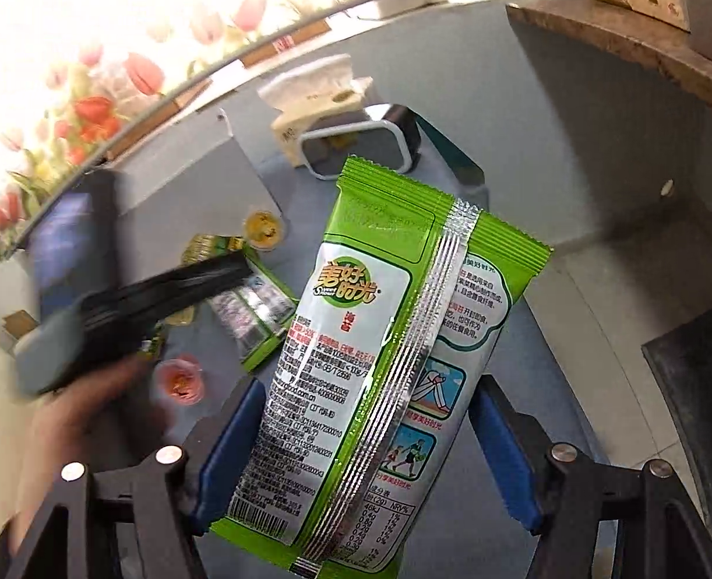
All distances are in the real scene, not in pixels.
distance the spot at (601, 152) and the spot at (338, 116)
About 706 millimeters.
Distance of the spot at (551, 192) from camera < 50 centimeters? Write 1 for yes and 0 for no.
0
